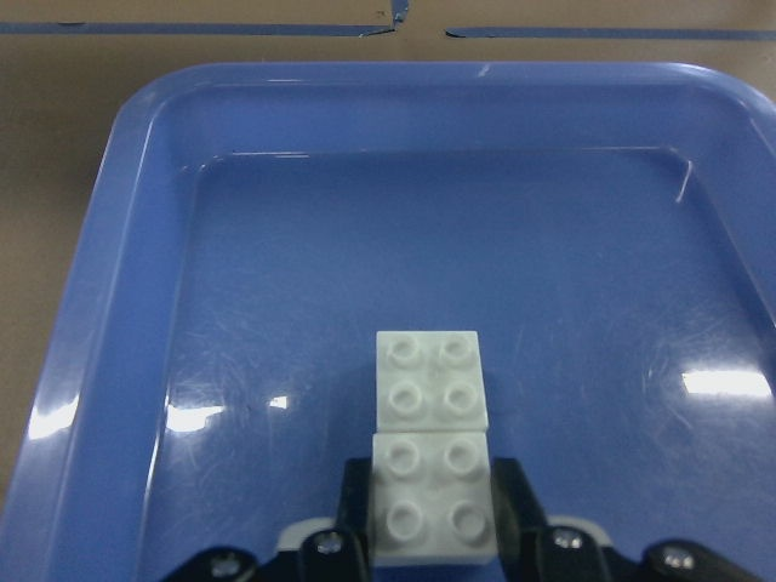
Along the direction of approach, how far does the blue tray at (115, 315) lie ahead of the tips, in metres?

0.014 metres.

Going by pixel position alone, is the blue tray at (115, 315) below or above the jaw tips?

Above.

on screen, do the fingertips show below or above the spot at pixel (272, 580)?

Above.

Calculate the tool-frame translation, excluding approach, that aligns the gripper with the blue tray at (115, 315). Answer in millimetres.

Left by 95 millimetres and up by 50 millimetres.

